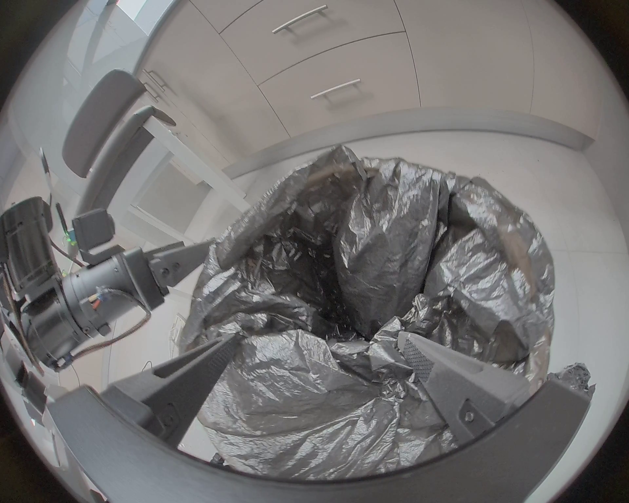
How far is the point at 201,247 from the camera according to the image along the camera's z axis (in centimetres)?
13.8

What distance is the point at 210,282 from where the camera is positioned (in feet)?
0.397

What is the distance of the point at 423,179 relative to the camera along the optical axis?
9.1cm

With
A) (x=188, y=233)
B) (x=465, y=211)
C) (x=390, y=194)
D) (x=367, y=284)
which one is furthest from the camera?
(x=188, y=233)

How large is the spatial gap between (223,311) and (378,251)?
12.6cm

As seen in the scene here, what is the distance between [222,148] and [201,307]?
2.724ft

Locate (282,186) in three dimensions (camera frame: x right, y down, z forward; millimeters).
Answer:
(-23, -49, 120)

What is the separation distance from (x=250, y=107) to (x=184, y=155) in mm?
387

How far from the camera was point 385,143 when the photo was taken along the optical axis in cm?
49.9

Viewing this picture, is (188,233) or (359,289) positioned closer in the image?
(359,289)

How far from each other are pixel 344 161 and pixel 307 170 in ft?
0.093

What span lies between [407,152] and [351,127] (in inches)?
8.76

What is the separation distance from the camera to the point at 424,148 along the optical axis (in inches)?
16.39

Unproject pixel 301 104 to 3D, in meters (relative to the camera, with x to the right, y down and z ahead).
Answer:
(-0.039, -0.478, 0.441)

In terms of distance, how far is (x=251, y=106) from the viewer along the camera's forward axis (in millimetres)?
465

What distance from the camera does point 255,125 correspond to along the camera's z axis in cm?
53.8

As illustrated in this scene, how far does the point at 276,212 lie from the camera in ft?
0.417

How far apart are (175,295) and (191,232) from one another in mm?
607

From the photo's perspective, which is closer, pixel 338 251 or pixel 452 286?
pixel 452 286

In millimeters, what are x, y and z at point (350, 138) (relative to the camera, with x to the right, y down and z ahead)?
(143, -438, 570)

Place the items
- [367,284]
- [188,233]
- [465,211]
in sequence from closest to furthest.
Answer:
1. [465,211]
2. [367,284]
3. [188,233]

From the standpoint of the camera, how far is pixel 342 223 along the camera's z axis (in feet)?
0.477

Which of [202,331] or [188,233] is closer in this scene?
[202,331]
